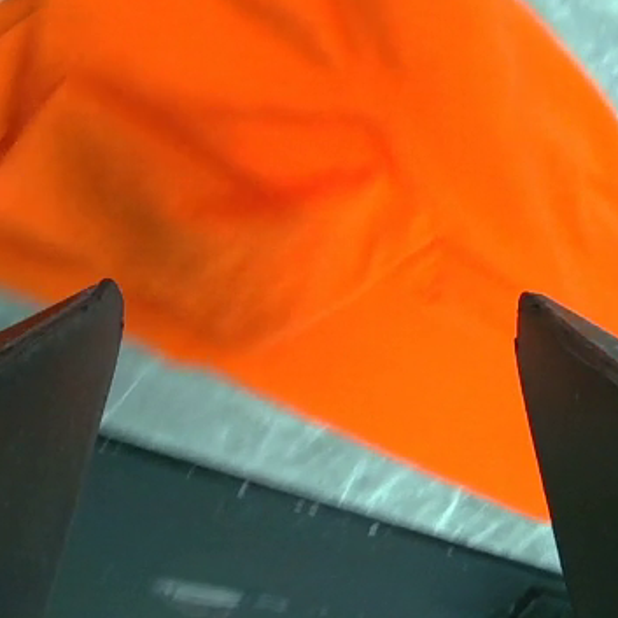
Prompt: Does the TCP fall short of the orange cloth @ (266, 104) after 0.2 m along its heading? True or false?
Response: False.

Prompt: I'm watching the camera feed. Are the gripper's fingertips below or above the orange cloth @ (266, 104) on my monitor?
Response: Below.

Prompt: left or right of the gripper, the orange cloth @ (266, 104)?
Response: left

